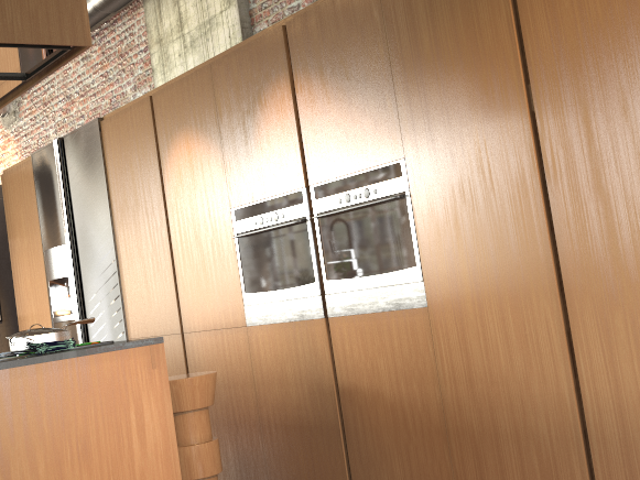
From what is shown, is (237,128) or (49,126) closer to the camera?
(237,128)

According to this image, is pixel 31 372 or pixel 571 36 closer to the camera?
pixel 31 372

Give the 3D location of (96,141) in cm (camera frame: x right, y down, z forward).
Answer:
(-186, -82, 808)

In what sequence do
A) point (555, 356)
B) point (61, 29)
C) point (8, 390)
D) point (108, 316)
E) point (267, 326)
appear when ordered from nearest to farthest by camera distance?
point (8, 390) < point (61, 29) < point (555, 356) < point (267, 326) < point (108, 316)

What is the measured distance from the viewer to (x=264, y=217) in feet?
20.5

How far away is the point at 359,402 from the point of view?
5646 mm

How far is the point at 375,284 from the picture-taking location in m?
5.45

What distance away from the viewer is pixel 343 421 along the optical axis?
5864 mm

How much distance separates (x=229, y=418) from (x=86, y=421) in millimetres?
3052

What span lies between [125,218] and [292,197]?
2288 mm

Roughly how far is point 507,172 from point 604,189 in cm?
55

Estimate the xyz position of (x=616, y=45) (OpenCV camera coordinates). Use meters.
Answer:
(1.25, -0.82, 4.09)

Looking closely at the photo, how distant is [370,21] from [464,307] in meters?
1.64

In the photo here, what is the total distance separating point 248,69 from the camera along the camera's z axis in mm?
6263

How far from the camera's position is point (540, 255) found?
14.8 feet

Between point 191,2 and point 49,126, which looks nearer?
point 191,2

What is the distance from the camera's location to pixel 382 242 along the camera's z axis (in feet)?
17.6

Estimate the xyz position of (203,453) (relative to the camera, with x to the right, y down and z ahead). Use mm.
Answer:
(-675, 1231, 5673)

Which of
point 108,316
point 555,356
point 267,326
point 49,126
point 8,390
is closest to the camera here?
point 8,390

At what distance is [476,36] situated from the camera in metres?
4.70

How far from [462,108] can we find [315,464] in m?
2.48

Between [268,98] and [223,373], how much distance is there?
1.98 m

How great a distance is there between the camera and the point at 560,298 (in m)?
4.46
